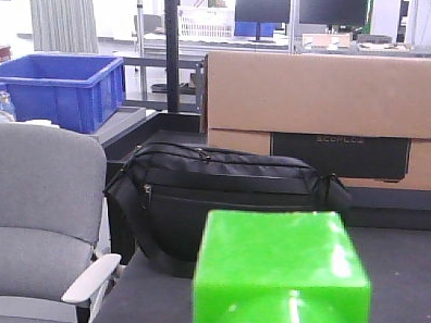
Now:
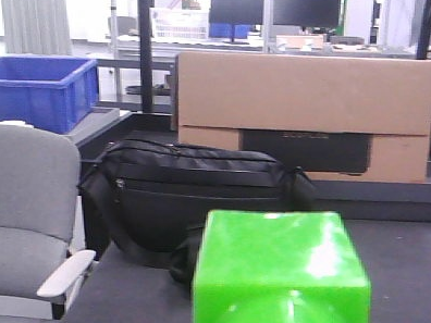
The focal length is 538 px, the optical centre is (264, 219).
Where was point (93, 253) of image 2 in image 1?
[118, 257]
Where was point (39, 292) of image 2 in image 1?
[65, 296]
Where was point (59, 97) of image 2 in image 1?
[85, 96]
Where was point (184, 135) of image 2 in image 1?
[213, 138]
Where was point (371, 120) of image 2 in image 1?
[409, 123]
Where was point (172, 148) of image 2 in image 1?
[201, 152]
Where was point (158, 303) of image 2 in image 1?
[186, 317]
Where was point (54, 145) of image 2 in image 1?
[80, 145]
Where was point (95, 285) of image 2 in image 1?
[121, 294]
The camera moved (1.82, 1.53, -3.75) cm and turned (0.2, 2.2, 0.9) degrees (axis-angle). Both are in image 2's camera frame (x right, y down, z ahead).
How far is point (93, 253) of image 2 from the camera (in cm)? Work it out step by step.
Match in image 1: (118, 257)
Lens distortion: small
With the camera's turn undone = (118, 257) rotated by (-0.2, -2.2, -0.9) degrees = (96, 262)
Parallax in y = 262 − 253 = 9 px, too small to triangulate
Estimated depth ≈ 116.5 cm
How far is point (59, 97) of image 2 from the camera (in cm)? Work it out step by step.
Match in image 1: (85, 96)
Lens distortion: small
With the camera's turn undone = (85, 96) rotated by (-0.2, -2.2, -0.9) degrees = (60, 99)
Parallax in y = 99 − 97 = 2 px, too small to triangulate
Estimated depth ≈ 150.3 cm
